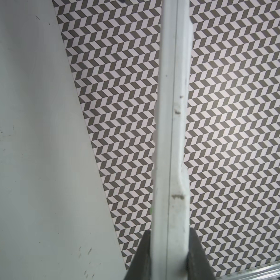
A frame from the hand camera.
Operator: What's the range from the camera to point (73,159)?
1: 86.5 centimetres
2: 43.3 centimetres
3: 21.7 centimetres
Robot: 2
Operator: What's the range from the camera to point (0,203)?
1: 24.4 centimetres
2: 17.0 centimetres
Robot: 1
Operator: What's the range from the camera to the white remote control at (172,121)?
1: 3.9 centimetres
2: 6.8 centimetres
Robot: 2
